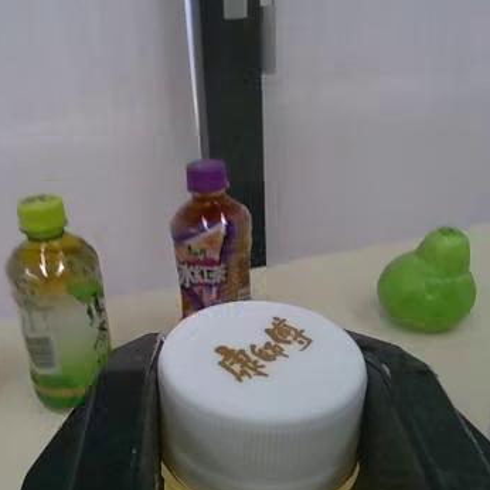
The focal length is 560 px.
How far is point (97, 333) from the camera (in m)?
0.39
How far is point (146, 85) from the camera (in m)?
0.62
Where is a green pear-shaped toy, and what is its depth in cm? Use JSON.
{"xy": [428, 285], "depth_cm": 43.9}
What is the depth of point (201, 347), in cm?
8.4
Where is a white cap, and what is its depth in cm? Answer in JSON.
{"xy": [262, 377], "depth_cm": 7.7}
